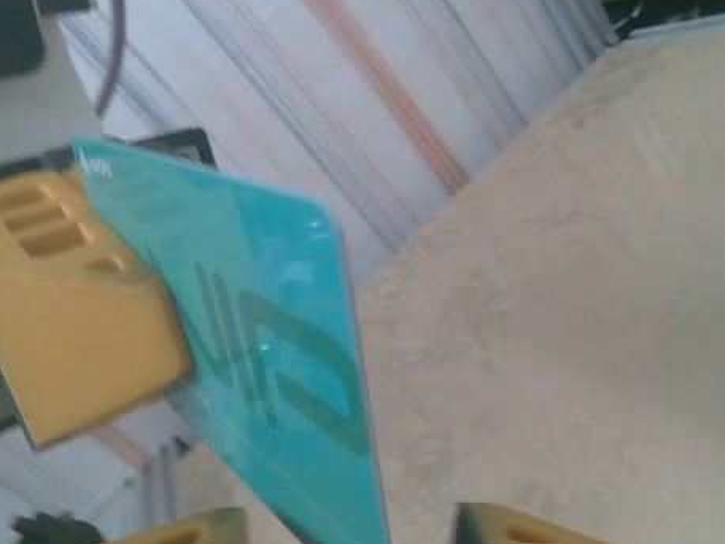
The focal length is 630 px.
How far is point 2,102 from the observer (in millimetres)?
149

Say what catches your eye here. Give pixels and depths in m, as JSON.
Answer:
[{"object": "teal credit card", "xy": [244, 312], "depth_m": 0.075}]

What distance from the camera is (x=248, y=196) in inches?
2.53

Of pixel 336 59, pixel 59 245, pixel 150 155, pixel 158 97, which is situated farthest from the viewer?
pixel 336 59

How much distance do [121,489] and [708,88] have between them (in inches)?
29.78

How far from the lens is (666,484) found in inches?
12.38

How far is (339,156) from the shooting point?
0.75m

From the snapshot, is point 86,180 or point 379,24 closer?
point 86,180

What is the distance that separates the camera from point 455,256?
2.077ft

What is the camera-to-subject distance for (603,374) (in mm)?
395

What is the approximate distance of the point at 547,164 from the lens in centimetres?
65.1

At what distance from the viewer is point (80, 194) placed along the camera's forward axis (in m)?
0.12

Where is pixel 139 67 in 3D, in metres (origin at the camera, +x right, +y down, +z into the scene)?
(-0.231, -0.210, 0.653)

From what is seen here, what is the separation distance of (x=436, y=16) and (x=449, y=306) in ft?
1.22

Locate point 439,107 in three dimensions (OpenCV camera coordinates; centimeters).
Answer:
(9.4, -20.0, 77.7)

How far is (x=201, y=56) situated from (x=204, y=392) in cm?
64.0

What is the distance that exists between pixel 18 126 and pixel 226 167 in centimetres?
56.4

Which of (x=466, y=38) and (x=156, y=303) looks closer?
(x=156, y=303)
